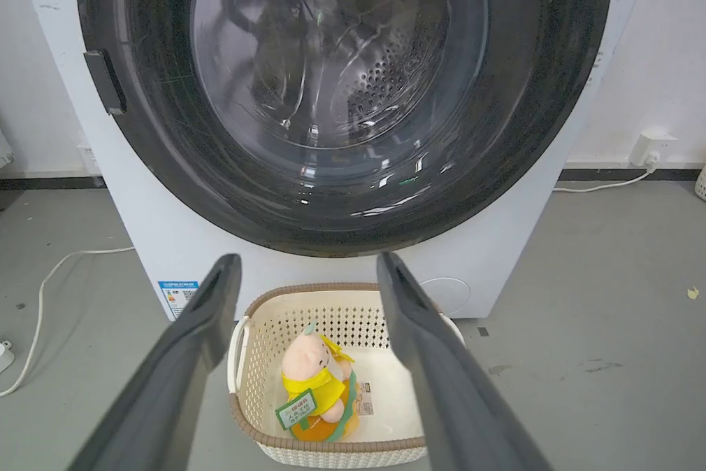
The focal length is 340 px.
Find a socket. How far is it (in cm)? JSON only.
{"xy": [654, 142], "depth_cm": 93.0}
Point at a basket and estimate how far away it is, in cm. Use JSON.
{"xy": [387, 443], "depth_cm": 37.4}
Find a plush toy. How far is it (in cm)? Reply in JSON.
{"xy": [316, 366], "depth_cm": 44.7}
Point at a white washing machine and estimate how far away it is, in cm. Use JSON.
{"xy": [319, 131], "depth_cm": 45.4}
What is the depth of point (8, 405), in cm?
56.6
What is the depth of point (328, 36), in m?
0.385
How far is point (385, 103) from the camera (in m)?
0.428
